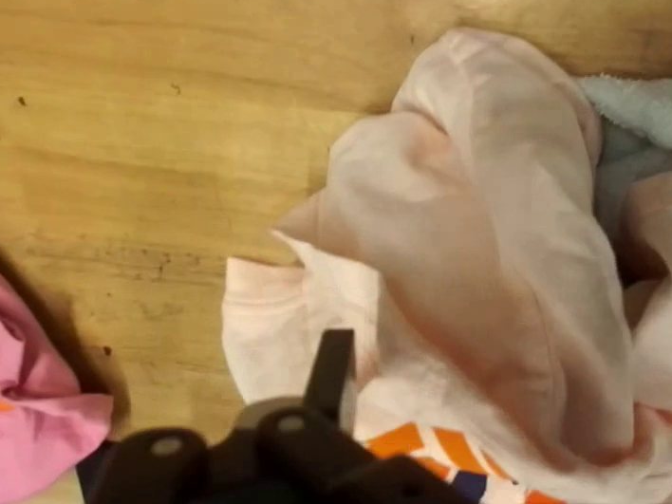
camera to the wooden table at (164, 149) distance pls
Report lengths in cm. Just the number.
34.6
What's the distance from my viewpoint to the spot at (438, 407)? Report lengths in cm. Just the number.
19.0
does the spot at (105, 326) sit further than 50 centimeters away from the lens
no
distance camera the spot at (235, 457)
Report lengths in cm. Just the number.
11.6
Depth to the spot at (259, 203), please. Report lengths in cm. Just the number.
34.2
